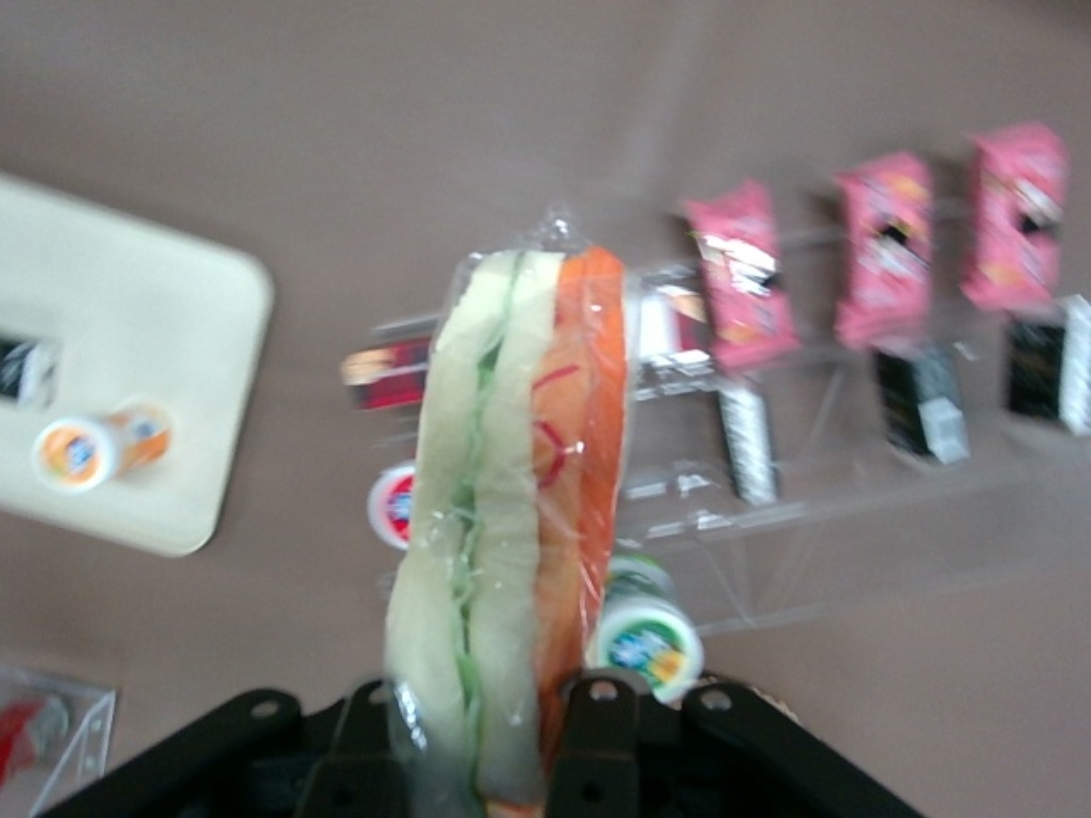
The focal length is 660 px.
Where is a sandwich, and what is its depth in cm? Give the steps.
Position in the image: (508, 530)
Edge pixels: (411, 502), (613, 535)
Size in the image = √((613 - 411)² + (535 - 502)²) = 205 px
Real size ≈ 4.1 cm
Distance from the camera = focal length × real size / size in the image = 660 × 4.1 / 205 = 13.2 cm
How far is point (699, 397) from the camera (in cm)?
54.7
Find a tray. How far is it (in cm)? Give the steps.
Position in the image: (162, 326)
Edge pixels: (64, 527), (141, 221)
Size in the image = √((141 - 64)² + (527 - 221)²) = 316 px
Real size ≈ 27.6 cm
Distance from the camera = focal length × real size / size in the image = 660 × 27.6 / 316 = 57.6 cm
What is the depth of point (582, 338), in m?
0.143
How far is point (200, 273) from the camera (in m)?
0.538
